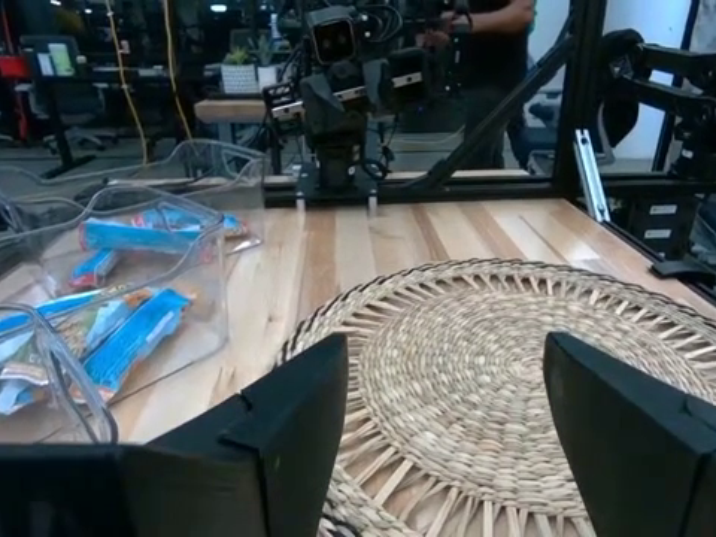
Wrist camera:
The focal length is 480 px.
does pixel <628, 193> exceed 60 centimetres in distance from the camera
Yes
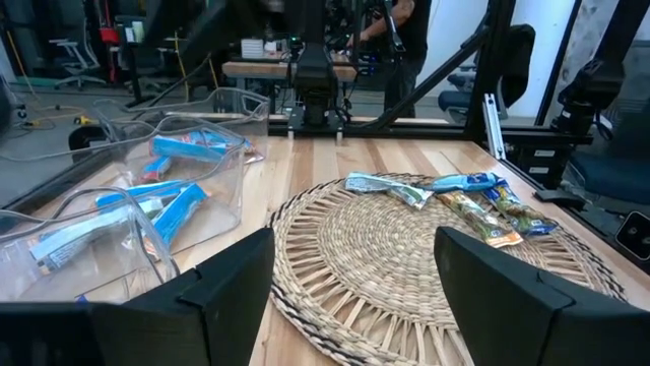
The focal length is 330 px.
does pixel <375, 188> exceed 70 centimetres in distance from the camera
No
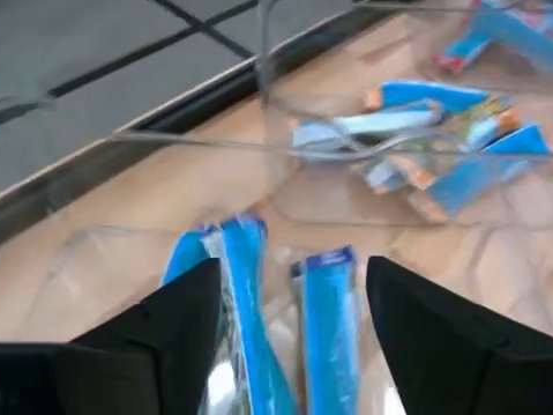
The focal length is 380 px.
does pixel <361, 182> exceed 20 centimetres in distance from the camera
Yes
